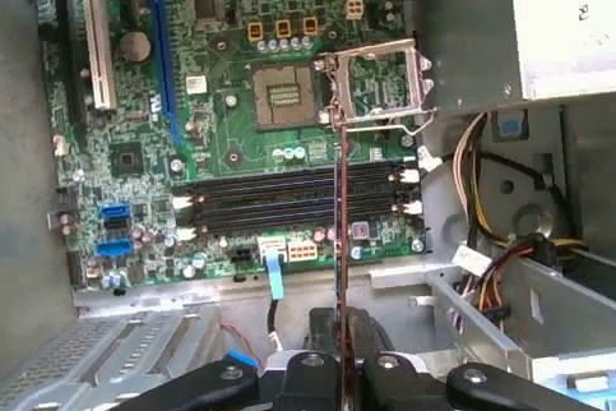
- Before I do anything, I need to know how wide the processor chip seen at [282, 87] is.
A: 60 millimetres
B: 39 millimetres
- B
